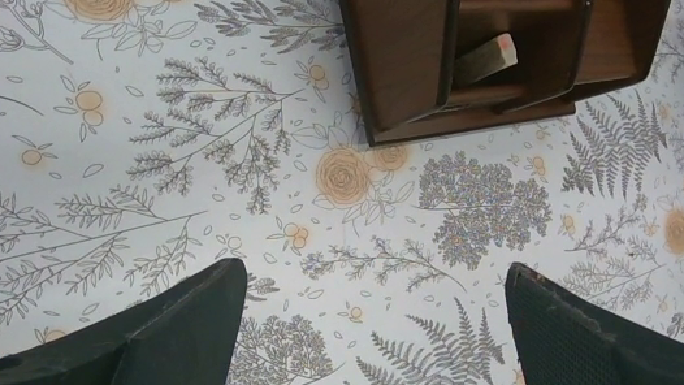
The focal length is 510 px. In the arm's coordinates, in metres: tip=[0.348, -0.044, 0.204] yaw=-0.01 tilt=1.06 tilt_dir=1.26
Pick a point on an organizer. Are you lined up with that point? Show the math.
Organizer: pixel (587, 39)
Where the gripper would land if lowered vertically: (235, 269)
Error right in the image ≈ 0.185 m
Error up in the image ≈ 0.141 m
Image right, in the arm's axes = (cos(yaw), sin(yaw)) = (cos(-0.01), sin(-0.01)) = (1.000, -0.010)
Image up, in the arm's axes = (-sin(yaw), cos(yaw)) = (0.010, 1.000)
Move = error right × image right + error up × image up = 0.185 × (1.000, -0.010) + 0.141 × (0.010, 1.000) = (0.186, 0.139) m
New position = tip + move = (0.348, -0.044) + (0.186, 0.139) = (0.534, 0.095) m
Length of the move = √(0.186² + 0.139²) = 0.232 m
Lined up (within 0.02 m)? 0.232 ≥ 0.02, so no
